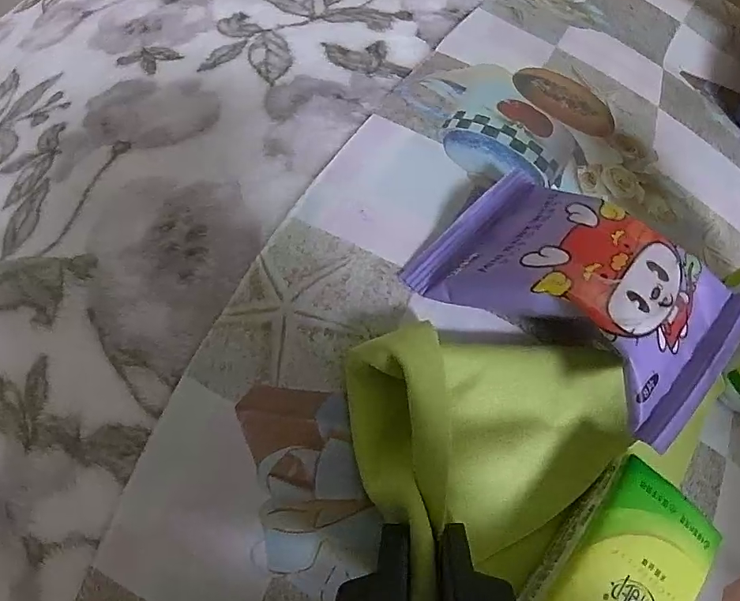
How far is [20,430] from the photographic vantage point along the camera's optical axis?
0.120 meters

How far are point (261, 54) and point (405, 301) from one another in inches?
5.64

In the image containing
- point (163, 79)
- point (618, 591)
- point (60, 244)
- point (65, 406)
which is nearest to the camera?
point (618, 591)

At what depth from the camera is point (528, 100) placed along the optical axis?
0.208m

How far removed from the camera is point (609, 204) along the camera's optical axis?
0.130 m

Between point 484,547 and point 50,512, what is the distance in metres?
0.129

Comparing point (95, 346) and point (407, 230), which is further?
point (407, 230)

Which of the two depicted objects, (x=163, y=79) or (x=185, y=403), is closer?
(x=185, y=403)

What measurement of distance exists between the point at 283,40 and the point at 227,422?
0.180 meters

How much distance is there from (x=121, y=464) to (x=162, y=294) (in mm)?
53

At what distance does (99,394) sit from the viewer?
0.420 ft

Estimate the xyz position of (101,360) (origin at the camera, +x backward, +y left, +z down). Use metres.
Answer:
(-0.133, 0.083, 0.014)

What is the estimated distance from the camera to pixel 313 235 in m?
0.159

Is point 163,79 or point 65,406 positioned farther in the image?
point 163,79

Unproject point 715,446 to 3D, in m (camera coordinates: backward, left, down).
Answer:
(-0.142, -0.130, 0.048)

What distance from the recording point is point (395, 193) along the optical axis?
17.1 cm

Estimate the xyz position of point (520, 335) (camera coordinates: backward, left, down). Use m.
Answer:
(-0.150, -0.048, 0.010)

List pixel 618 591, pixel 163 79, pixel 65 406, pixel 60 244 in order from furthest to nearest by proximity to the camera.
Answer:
pixel 163 79 > pixel 60 244 > pixel 65 406 > pixel 618 591

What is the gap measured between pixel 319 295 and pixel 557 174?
112 millimetres

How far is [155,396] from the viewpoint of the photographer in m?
0.130

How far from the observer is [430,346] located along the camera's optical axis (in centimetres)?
12.3

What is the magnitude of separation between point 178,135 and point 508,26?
18.7 cm

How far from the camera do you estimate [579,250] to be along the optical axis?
0.125m
